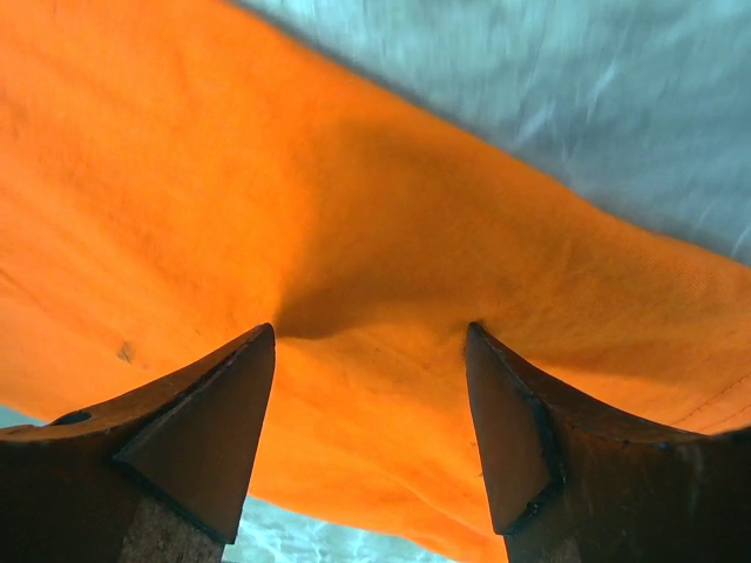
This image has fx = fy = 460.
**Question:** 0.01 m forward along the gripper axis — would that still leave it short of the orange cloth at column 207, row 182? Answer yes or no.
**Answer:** Yes.

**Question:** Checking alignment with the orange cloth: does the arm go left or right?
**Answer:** Left.

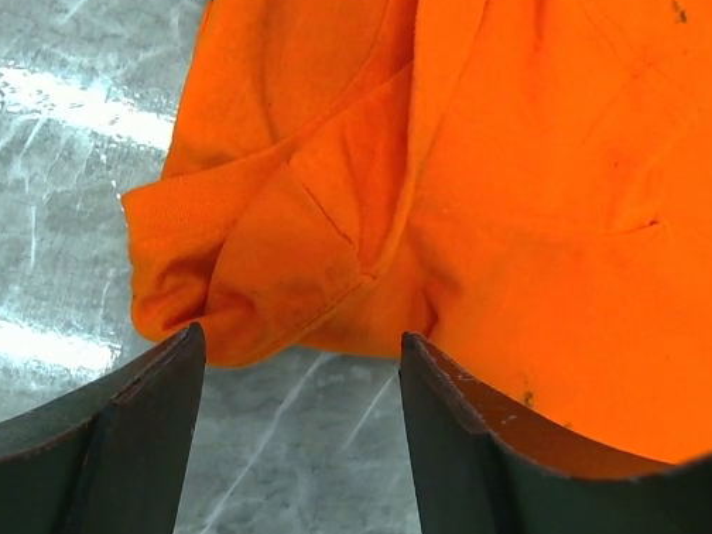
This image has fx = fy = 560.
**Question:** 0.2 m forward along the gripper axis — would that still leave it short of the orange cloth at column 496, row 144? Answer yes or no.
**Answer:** No.

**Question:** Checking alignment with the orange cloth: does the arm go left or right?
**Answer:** Right.

